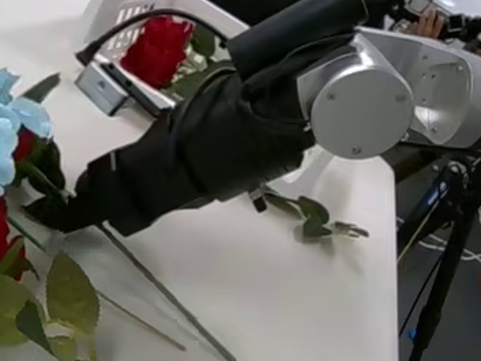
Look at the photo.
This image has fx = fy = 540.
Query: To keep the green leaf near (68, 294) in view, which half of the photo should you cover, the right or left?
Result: Right
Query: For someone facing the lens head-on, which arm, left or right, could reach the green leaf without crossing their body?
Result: Right
